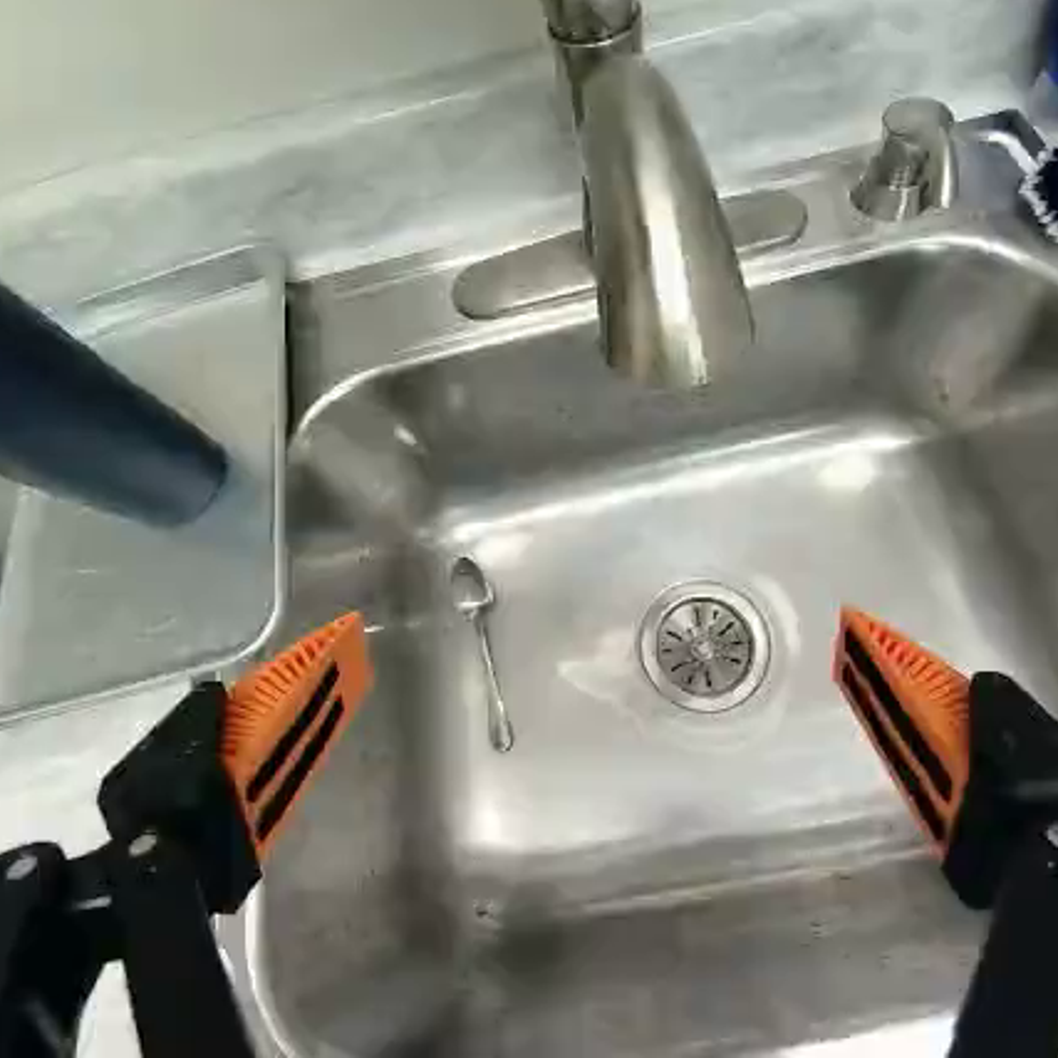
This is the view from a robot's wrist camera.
To place the drain at <702, 635> at the small metal tray at <73, 605>, the robot would have to move it horizontally to the left in the image.
In this picture, the faucet at <657, 239> is positioned, with respect to the small metal tray at <73, 605>, to the right.
Vertical direction of the drain at <702, 635> from the faucet at <657, 239> in the frame: down
In image terms, the vertical direction the faucet at <657, 239> must move to reach the small metal tray at <73, 605> is down.
